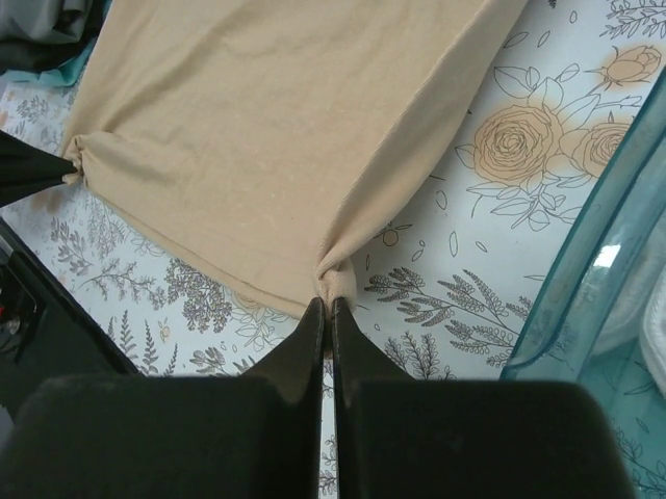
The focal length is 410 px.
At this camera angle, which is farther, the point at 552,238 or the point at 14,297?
the point at 14,297

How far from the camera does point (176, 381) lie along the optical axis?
0.03 meters

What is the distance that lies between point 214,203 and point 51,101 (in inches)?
14.55

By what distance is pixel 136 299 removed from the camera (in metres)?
0.33

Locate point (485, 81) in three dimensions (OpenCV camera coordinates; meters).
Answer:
(0.080, -0.090, 0.213)

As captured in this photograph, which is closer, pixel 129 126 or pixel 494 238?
pixel 494 238

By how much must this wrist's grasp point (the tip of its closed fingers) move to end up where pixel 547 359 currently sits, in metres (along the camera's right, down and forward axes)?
(0.055, 0.007, -0.048)

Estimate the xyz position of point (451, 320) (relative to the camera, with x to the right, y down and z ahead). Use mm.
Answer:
(57, 32, 198)

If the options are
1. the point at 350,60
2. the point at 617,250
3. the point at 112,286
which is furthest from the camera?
the point at 112,286

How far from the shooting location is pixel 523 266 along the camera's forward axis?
0.607 feet

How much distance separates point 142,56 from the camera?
37.9cm

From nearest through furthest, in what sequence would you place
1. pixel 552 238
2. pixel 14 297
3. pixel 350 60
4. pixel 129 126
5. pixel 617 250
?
1. pixel 617 250
2. pixel 552 238
3. pixel 350 60
4. pixel 129 126
5. pixel 14 297

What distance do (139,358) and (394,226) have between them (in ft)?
0.74

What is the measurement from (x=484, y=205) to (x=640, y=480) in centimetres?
12.5

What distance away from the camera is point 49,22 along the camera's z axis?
0.42m

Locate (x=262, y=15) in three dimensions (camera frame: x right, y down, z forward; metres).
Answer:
(-0.054, -0.182, 0.309)

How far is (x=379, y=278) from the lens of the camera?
222 mm

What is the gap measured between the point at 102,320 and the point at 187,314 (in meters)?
0.11

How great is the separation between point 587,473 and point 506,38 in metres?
0.23

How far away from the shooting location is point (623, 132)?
175mm

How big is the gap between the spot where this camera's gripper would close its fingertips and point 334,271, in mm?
20

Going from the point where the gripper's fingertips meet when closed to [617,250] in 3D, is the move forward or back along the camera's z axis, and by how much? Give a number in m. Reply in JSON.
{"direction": "back", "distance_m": 0.048}

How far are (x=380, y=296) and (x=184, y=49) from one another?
0.915 feet

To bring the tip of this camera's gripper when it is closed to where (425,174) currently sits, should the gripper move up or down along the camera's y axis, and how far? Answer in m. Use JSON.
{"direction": "up", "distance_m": 0.058}

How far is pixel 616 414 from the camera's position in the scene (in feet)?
0.51

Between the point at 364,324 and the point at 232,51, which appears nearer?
the point at 364,324

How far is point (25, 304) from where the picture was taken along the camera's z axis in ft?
1.38
